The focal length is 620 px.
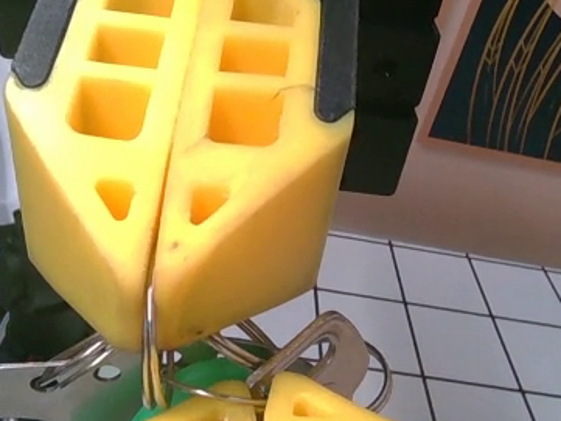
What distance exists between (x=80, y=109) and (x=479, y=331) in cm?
64.6

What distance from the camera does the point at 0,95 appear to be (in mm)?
416

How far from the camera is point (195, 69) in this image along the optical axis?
8.9 centimetres

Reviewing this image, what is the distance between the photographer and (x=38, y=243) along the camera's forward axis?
92 millimetres

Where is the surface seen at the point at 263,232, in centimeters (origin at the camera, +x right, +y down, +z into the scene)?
(-0.2, 0.3, 8.3)

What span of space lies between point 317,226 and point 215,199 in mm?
19

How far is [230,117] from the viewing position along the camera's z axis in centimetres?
9.0

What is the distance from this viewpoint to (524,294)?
0.740 m

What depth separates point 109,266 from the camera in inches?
2.91

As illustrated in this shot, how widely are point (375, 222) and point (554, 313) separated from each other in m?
0.241

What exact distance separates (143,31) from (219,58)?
1.3cm

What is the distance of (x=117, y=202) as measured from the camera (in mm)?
80

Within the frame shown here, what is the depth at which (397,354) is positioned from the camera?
614 mm

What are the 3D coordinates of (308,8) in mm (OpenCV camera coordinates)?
(4, -33, 98)

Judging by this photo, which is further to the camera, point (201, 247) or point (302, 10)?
point (302, 10)

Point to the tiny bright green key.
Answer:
[199,381]

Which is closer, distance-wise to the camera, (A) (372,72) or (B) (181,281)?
(B) (181,281)

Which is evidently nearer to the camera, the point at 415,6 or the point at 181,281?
the point at 181,281
